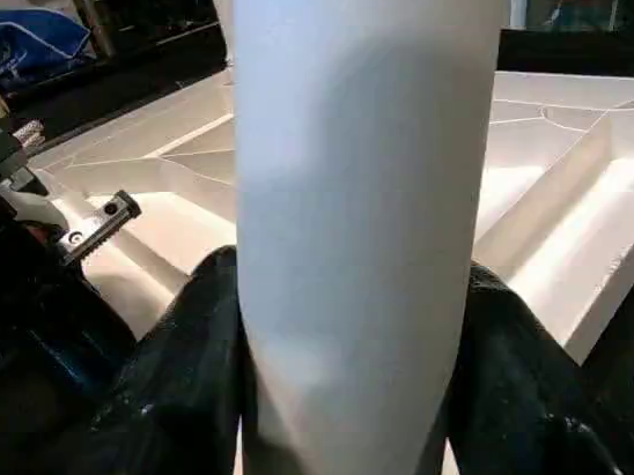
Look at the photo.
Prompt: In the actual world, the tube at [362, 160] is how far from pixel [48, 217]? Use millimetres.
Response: roughly 206 millimetres

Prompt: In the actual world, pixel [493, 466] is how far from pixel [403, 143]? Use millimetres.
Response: roughly 47 millimetres

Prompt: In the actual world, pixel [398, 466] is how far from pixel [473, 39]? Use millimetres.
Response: roughly 60 millimetres

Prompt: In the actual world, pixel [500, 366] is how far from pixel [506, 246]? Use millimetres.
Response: roughly 166 millimetres

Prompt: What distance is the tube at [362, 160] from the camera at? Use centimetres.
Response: It's about 5.1 centimetres away.

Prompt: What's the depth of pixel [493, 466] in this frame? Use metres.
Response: Maybe 0.065 metres.

